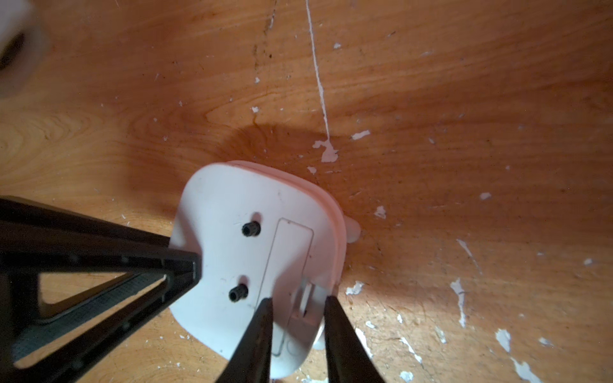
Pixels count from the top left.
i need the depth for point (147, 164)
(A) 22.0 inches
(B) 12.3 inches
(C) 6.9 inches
C
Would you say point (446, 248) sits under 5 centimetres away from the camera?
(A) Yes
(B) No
B
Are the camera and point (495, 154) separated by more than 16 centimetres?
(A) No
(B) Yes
A
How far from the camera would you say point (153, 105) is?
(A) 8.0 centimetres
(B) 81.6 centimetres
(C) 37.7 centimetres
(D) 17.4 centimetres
D
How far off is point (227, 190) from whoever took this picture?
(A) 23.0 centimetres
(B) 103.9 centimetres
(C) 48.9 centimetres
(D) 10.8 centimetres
D
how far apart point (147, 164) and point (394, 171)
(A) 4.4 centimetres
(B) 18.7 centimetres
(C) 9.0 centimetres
B
